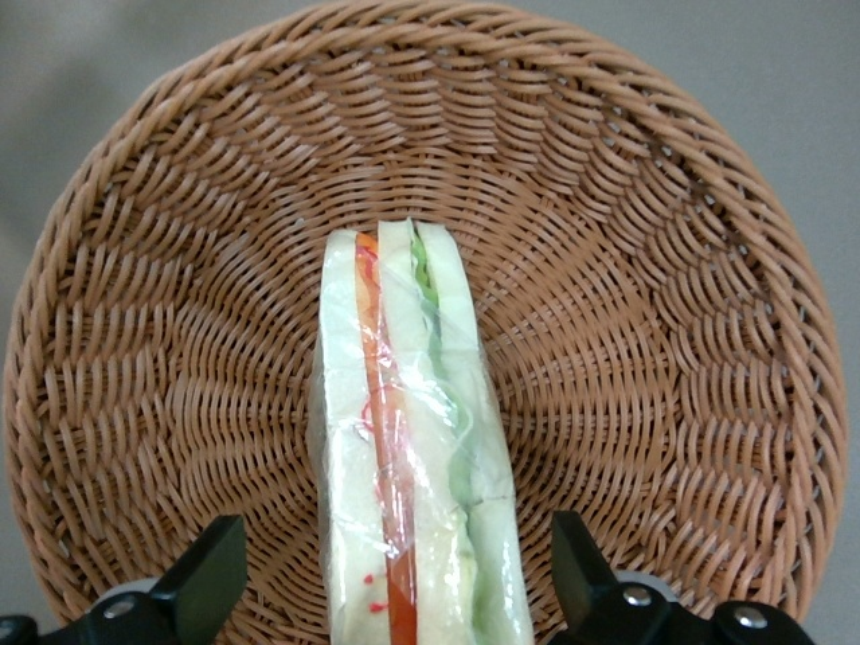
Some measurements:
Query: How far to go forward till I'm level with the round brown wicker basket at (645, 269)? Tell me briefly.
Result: Roughly 5.4 centimeters ahead of the tips.
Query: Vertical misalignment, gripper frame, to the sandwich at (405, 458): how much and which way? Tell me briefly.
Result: Nudge it 2.4 centimeters up.
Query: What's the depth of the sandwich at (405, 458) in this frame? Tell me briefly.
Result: It's roughly 13.4 centimeters from the lens.
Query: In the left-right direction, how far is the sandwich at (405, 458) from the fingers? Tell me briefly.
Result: Best guess: 0.5 centimeters to the right.
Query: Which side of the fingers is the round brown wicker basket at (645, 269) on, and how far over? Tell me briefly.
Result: Roughly 9.6 centimeters to the right for the round brown wicker basket at (645, 269).
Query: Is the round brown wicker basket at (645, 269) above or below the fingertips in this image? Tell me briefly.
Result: In the image, the round brown wicker basket at (645, 269) is above the fingertips.
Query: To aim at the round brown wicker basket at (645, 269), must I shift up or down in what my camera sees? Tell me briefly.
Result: The answer is up.
